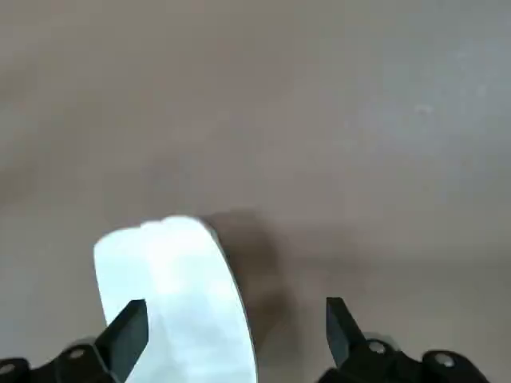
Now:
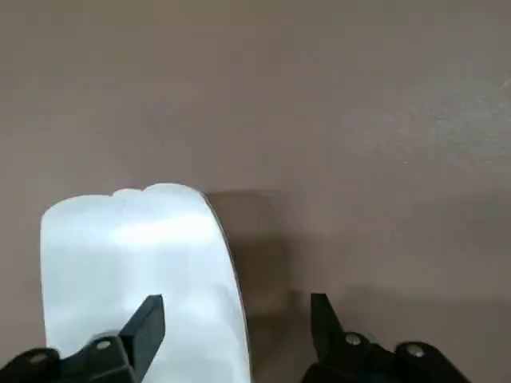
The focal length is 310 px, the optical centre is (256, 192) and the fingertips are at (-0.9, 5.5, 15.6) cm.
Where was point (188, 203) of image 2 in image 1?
[193, 229]
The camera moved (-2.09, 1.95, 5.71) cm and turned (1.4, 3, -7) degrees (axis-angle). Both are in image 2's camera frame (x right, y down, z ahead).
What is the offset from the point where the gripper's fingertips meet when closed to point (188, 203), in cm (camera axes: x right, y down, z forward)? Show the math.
In image 1: (193, 229)
Lens distortion: small
Corrected for the turn = (193, 229) rotated by (-1.4, -3, 7) degrees = (171, 228)
Parallax in y = 228 - 203 = 25 px
Pixels from centre = 228 - 192 = 36 px
Depth = (focal length * move down - pixels from centre * move ahead) / parallax = (310 * 1.95 - 36 * 5.71) / 25 = (604.5 - 205.56) / 25 = 398.94 / 25 = 16.0 cm
Right of the camera = (x - centre x) * depth / focal length = (188 - 256) * 16.0 / 310 = -3.5 cm
Down from the camera = (y - centre y) * depth / focal length = (203 - 192) * 16.0 / 310 = 0.6 cm
Offset = (right, down, depth) - fingertips = (-3.5, 0.6, 16.0) - (-0.9, 5.5, 15.6) = (-2.6, -4.9, 0.4) cm
Would the fingertips close on that exact spot? no
